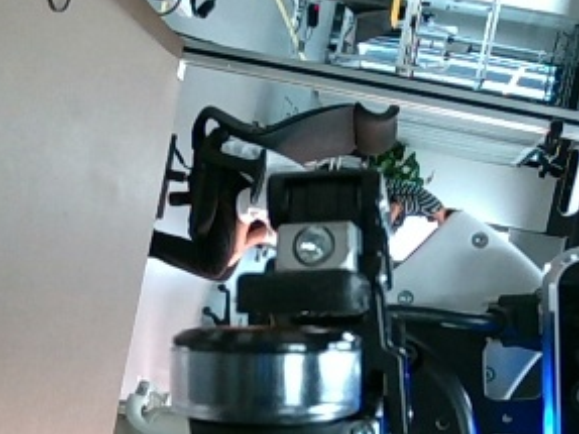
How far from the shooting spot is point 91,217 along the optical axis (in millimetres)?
1216

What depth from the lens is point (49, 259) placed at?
3.576ft

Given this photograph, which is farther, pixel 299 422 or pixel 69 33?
pixel 69 33

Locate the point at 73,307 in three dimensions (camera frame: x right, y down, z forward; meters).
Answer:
(-0.332, 0.142, 1.207)

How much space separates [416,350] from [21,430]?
0.954 metres

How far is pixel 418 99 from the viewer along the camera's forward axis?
1.392m

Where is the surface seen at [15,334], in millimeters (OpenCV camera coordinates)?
(-357, 154, 1017)

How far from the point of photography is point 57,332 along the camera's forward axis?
116.1 cm

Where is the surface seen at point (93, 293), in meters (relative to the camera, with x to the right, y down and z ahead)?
(-0.317, 0.127, 1.276)

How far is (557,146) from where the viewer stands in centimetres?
133.0

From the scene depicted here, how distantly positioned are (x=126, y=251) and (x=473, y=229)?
1.142m

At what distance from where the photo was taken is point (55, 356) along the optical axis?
3.824ft

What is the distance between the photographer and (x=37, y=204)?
102.9cm

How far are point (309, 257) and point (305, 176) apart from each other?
2.6 cm

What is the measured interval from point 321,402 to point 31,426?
1.086m

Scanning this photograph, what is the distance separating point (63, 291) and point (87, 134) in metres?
0.231

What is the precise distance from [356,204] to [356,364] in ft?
0.295

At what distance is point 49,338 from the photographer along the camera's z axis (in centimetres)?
113.0

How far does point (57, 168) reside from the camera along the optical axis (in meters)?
1.075
